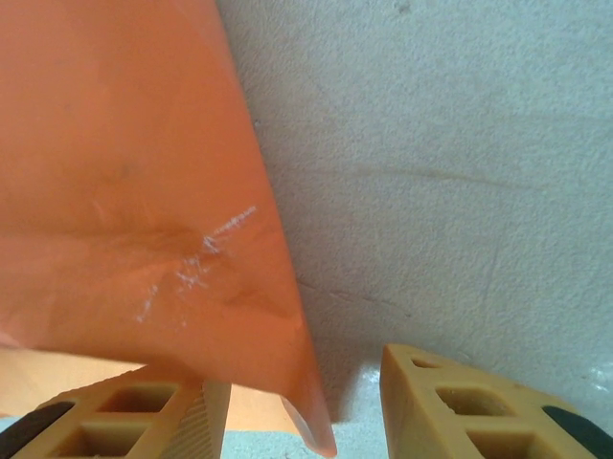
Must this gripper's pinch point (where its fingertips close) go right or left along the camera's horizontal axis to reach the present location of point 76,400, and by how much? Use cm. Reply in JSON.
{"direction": "left", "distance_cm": 4.1}

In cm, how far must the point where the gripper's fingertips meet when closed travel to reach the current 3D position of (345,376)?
1.4

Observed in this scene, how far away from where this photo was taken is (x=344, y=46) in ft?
0.279

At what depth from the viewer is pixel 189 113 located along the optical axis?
83 millimetres

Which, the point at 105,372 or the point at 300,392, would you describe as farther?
the point at 105,372

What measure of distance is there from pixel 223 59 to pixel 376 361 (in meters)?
0.084

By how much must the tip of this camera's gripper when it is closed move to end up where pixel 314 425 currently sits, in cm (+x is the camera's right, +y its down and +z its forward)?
(0.2, 1.8, 0.5)

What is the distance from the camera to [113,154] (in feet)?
0.270

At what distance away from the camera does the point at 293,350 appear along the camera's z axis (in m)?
0.083

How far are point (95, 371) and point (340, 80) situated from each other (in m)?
0.129

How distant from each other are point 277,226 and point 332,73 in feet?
0.125

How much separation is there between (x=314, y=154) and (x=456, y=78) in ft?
0.115

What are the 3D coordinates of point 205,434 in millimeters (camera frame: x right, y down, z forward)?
(-20, 41, 74)

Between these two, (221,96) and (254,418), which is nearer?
(221,96)

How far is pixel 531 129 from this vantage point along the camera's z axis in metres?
0.075

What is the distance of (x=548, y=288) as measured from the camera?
0.260 feet

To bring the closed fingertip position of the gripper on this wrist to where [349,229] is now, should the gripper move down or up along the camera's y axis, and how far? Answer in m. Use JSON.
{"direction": "up", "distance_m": 0.033}

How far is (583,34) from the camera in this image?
2.73 inches

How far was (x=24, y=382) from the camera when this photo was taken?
0.501 feet

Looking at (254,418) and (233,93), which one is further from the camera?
(254,418)

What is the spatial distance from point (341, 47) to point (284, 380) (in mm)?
75

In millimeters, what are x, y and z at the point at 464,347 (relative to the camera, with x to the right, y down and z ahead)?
(37, 28, 88)

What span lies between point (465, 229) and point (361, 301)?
30 mm

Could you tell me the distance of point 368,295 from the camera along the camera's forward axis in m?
0.094

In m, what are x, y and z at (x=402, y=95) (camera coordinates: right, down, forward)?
(0.022, -0.029, 0.083)
